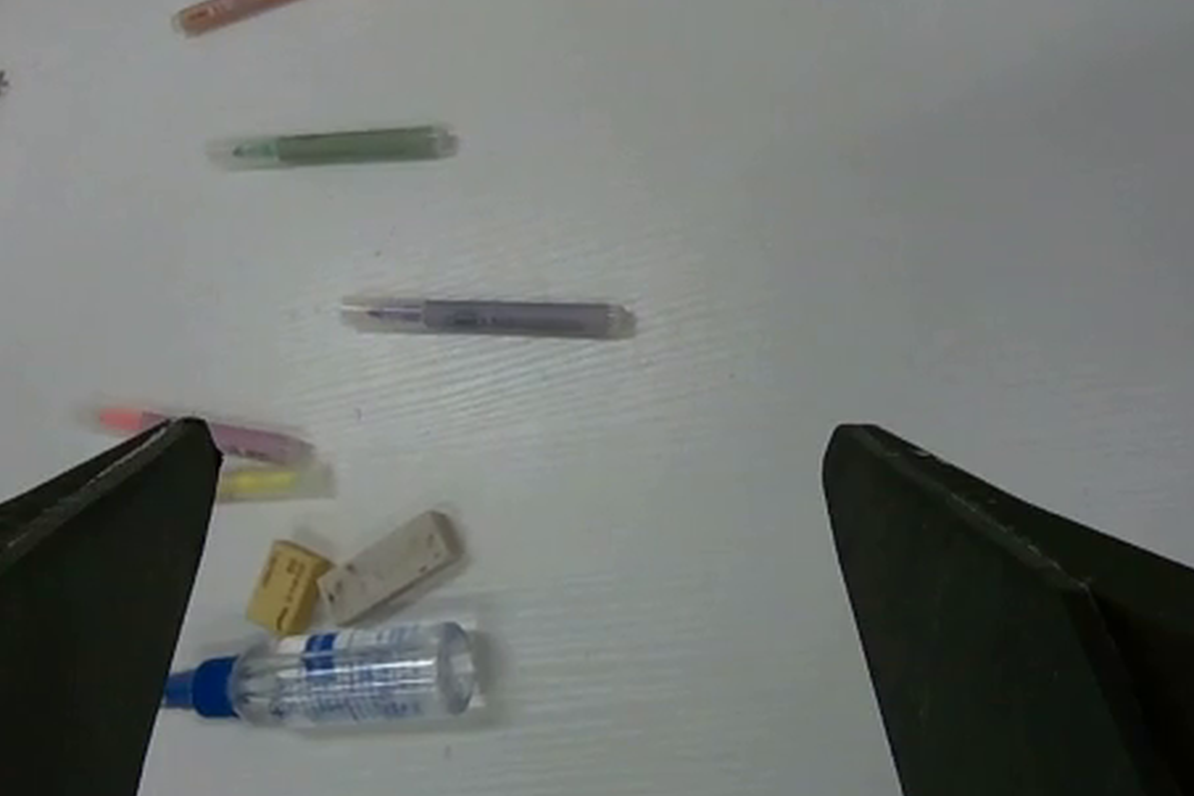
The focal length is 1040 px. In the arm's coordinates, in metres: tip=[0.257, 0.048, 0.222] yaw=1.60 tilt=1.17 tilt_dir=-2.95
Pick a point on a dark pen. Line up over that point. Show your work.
Dark pen: pixel (488, 314)
Spot straight below the gripper: (762, 531)
Error right in the picture ≈ -0.098 m
Error up in the picture ≈ 0.084 m
Picture right, in the arm's axes = (cos(yaw), sin(yaw)) = (cos(1.60), sin(1.60)) = (-0.029, 1.000)
Picture up, in the arm's axes = (-sin(yaw), cos(yaw)) = (-1.000, -0.029)
Move = error right · picture right + error up · picture up = -0.098 · (-0.029, 1.000) + 0.084 · (-1.000, -0.029) = (-0.081, -0.100) m
Target = tip + move = (0.257, 0.048) + (-0.081, -0.100) = (0.176, -0.052) m
Length of the move = √((-0.081)² + (-0.100)²) = 0.129 m
Lined up to begin with (within 0.02 m)? 0.129 ≥ 0.02, so no
